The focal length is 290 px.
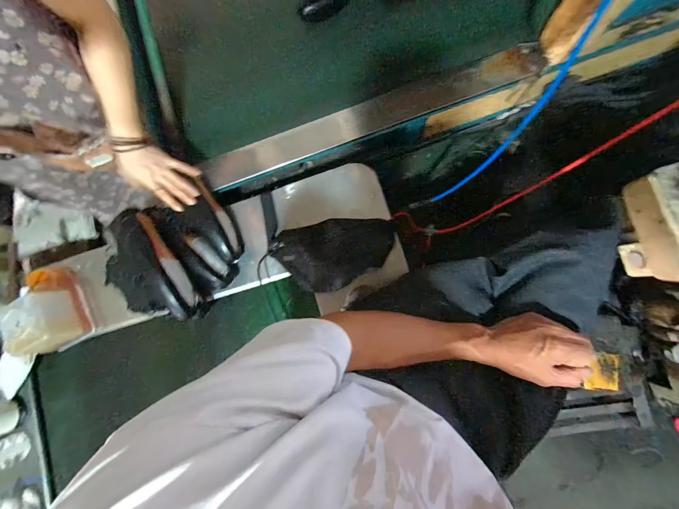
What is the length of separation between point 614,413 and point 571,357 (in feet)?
3.367

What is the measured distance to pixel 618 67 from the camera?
71.6 centimetres

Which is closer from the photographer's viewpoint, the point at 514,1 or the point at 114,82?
the point at 114,82

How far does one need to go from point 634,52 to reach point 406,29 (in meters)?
0.548

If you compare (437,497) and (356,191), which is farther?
(356,191)

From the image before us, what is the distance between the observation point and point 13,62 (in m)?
0.446

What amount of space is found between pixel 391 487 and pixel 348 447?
0.045 m

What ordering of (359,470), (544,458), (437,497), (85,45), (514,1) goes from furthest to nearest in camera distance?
(544,458)
(514,1)
(85,45)
(437,497)
(359,470)

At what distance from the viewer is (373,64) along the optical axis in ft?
2.800

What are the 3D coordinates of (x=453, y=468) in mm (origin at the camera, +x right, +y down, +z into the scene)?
(133, 249, 335)

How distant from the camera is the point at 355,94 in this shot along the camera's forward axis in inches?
35.89

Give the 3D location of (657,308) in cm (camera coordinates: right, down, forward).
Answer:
(95.7, 16.2, 86.6)

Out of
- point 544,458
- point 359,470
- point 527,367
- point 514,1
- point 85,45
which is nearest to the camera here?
point 359,470

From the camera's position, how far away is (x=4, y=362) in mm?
683

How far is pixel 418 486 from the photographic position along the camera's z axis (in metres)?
0.303

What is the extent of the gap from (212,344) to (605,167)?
3.833 feet

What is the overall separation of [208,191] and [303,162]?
271 mm

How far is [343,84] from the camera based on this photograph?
2.933 ft

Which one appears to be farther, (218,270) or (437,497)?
(218,270)

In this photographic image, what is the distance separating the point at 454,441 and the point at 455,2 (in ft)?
3.069

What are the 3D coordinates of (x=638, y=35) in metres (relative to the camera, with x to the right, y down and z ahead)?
(0.673, -0.494, 0.648)

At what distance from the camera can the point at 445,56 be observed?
0.794m

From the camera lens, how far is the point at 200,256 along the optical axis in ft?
2.059
